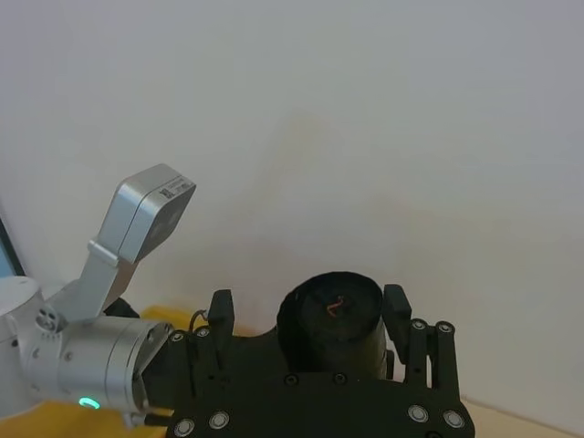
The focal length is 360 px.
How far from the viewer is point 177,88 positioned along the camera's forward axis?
1.333 ft

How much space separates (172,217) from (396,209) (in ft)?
0.695

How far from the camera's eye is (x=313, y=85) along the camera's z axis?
329mm

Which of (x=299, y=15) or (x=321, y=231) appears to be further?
(x=321, y=231)

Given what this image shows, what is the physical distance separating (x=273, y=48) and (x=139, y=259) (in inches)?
9.43

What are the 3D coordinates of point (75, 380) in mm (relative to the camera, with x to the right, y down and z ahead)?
(-136, 100, 221)

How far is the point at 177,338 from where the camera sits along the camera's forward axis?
0.143m

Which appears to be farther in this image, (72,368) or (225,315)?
(72,368)

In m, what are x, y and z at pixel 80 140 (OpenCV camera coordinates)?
(-0.319, -0.118, 0.533)

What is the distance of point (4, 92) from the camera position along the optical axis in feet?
1.916

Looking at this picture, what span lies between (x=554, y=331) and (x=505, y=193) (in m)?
0.131

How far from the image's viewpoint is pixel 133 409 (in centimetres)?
22.1

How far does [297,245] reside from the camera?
40.8cm

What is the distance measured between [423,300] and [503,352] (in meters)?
0.085

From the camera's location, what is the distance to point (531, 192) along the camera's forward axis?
274 millimetres

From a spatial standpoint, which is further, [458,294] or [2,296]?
[458,294]

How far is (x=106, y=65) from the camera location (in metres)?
0.447

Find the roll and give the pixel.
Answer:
(332,315)
